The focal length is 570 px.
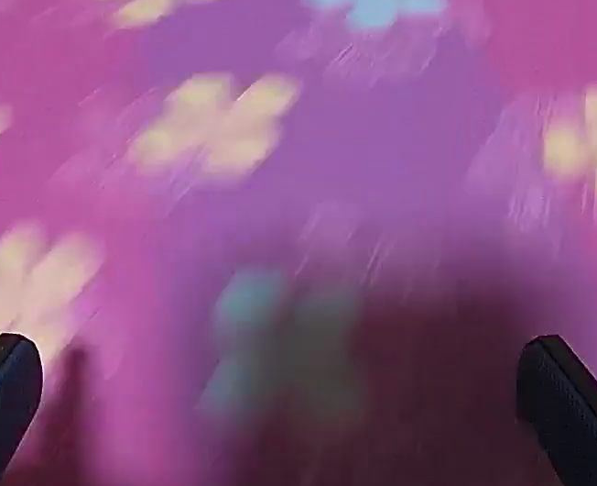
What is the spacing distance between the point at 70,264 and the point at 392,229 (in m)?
0.087

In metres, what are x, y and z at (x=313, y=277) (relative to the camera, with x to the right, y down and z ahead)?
(0.004, 0.009, 0.142)

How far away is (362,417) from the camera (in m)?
0.127

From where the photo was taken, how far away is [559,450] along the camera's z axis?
0.093m

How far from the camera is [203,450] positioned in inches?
4.92

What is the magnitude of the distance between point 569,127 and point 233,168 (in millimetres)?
104

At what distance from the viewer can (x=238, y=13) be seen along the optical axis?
0.184 meters

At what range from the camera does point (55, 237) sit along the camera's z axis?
0.495 ft

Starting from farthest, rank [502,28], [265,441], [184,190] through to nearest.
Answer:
1. [502,28]
2. [184,190]
3. [265,441]

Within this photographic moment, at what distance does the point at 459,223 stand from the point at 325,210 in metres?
0.036

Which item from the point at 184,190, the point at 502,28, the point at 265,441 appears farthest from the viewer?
the point at 502,28

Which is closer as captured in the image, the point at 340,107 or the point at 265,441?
the point at 265,441

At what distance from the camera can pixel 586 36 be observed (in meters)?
0.174

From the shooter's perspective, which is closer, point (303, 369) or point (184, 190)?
point (303, 369)

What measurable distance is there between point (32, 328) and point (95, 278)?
2.3 centimetres

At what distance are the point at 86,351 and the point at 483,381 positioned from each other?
9.8cm

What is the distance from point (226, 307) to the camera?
14.0 centimetres

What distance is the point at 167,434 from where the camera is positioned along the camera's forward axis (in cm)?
12.7

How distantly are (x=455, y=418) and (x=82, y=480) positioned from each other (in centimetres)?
9.0

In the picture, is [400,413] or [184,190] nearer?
[400,413]

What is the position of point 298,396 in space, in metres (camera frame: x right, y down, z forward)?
(0.000, 0.036, 0.130)

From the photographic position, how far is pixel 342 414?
12.8 cm

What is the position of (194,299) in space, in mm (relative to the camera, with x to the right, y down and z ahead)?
(-26, 15, 141)
